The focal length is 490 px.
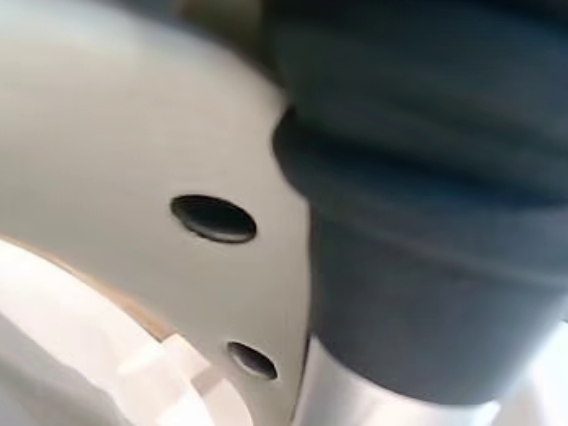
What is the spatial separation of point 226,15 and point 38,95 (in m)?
0.03

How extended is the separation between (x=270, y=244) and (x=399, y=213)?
30 mm

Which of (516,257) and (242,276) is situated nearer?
(516,257)

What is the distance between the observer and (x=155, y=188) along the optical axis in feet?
0.26

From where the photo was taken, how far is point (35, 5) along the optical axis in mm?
63

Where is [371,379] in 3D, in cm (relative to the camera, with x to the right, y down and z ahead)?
(1.2, 2.3, 6.6)

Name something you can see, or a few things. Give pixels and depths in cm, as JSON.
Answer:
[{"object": "holed strap", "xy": [36, 193], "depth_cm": 8.6}]

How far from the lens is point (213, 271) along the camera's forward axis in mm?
90

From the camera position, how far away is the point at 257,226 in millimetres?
78

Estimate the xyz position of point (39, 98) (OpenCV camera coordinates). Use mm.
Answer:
(-35, -16, 70)

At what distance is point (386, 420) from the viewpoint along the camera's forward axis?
0.223ft

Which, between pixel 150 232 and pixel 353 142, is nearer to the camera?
pixel 353 142

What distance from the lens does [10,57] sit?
6.6 cm

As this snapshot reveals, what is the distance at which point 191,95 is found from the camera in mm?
67

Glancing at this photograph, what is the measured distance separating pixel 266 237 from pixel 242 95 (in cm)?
2.3

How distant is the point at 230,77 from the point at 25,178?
4.4 centimetres

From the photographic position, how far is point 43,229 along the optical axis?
0.309 ft
